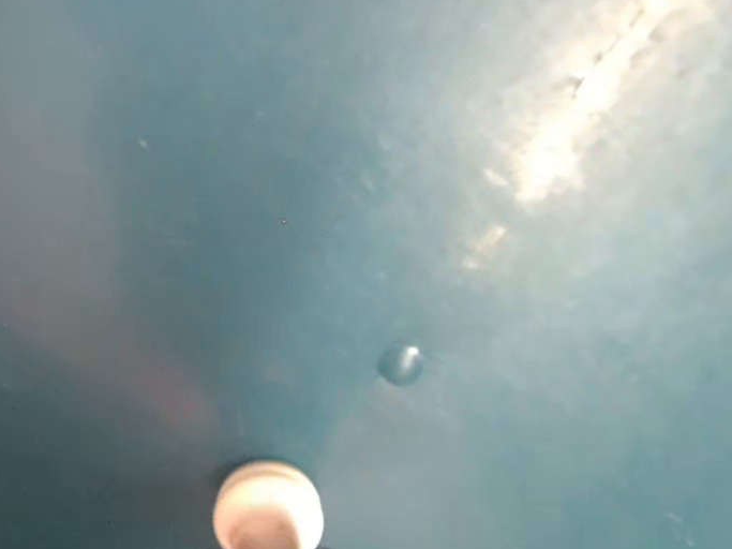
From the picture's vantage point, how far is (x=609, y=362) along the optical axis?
10.7 cm

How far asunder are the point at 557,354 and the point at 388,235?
29mm

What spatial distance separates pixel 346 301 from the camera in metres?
0.10

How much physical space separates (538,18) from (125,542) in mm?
92

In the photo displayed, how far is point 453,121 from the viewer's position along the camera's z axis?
0.09 m

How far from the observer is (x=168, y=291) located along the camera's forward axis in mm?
94

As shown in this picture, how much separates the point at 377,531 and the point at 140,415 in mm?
41

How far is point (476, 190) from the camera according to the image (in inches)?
3.65

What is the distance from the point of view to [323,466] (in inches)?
4.33

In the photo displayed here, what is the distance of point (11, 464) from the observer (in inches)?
4.08

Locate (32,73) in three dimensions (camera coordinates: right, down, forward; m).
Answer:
(-0.040, -0.022, 0.079)

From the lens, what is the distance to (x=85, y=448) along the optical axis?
10.4 centimetres

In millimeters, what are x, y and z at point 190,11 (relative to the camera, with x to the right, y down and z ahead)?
(-20, -28, 78)
